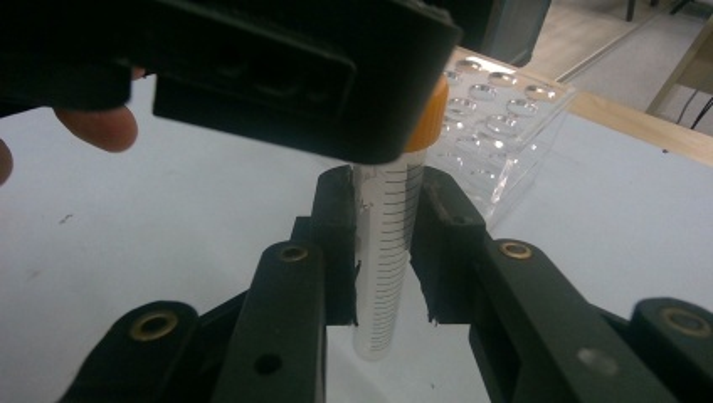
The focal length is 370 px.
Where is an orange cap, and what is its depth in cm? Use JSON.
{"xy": [424, 136], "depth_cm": 6.9}
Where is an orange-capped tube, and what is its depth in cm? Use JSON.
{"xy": [387, 183], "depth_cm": 8.0}
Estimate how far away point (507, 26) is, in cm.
142.9
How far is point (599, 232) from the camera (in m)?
0.232
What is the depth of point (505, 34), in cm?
146.7
